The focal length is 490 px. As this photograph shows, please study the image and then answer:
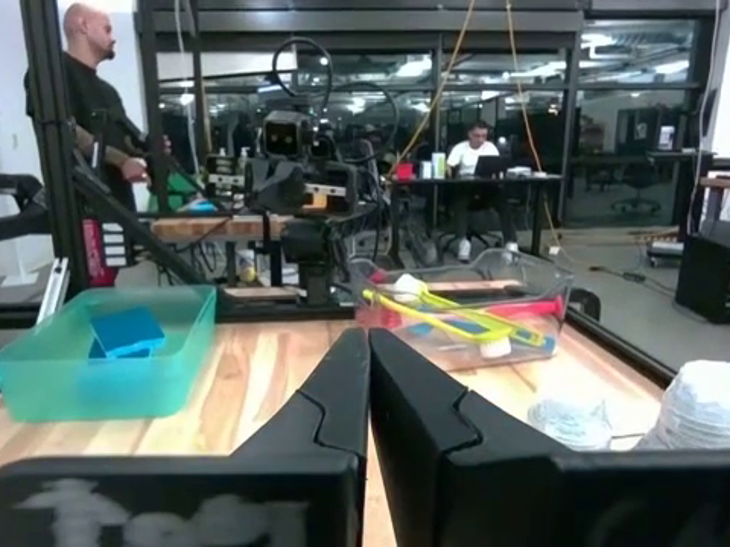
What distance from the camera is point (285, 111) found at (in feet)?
2.07

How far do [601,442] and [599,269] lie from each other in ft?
14.37

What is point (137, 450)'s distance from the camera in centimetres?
42.5

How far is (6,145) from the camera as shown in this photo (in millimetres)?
3432

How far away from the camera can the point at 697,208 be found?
3811 mm

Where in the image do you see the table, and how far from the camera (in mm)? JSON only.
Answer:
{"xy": [244, 391], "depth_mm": 534}

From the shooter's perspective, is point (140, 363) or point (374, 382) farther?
point (140, 363)

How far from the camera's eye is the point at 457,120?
4.61m

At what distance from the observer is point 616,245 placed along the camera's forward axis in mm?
4988

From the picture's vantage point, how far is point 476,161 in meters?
4.11

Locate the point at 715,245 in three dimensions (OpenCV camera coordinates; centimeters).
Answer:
(207.4, -16.8, 307.3)

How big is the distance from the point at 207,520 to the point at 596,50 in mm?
5529

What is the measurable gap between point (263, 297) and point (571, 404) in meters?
0.66

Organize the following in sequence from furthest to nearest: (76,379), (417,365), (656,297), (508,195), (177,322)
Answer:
1. (508,195)
2. (656,297)
3. (177,322)
4. (76,379)
5. (417,365)

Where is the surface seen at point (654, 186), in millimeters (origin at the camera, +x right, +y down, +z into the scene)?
(2853, -866, 5075)

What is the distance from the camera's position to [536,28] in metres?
4.46

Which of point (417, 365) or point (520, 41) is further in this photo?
point (520, 41)

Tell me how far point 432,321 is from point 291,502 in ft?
1.83
